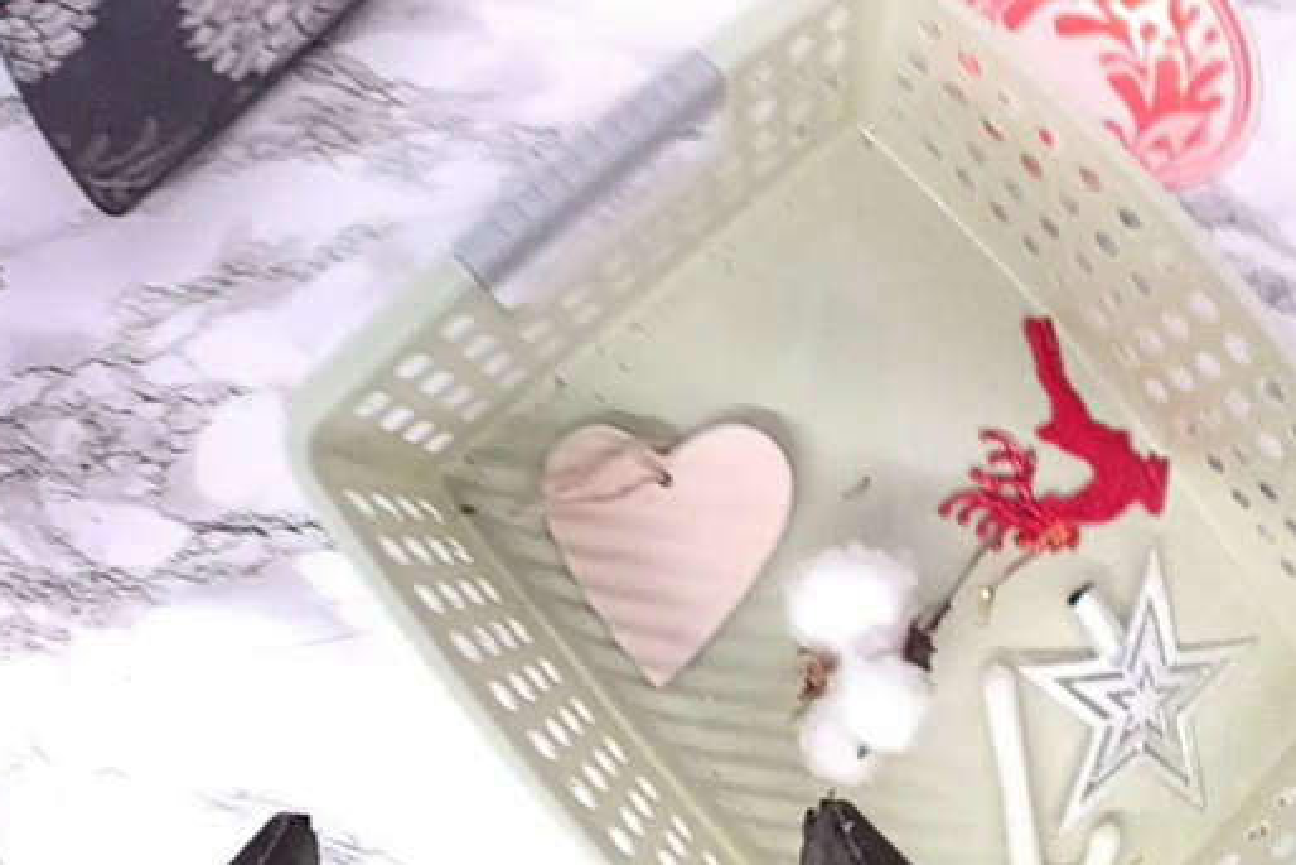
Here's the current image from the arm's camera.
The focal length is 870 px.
Query: If this camera image were flipped horizontally twice, which side of the light wooden heart at (669, 538) would the white openwork star at (1130, 689) be on: right or left?
Result: Right.
Query: Would the NumPy slice img[:, :img.shape[1] // 2] include the white openwork star at (1130, 689)?
Result: No.
Query: Looking at this photo, which side of the red reindeer cut-out at (1105, 480) holds the light wooden heart at (669, 538), right or left?
Result: Left.
Query: If the picture were mirrored top-to-bottom, would the light wooden heart at (669, 538) then sit nearer the bottom edge than the white openwork star at (1130, 689)?
Result: Yes.
Query: Reading the image line by line, starting at the top like a page of text, which of the white openwork star at (1130, 689) or the red reindeer cut-out at (1105, 480) comes later?
Result: The white openwork star.
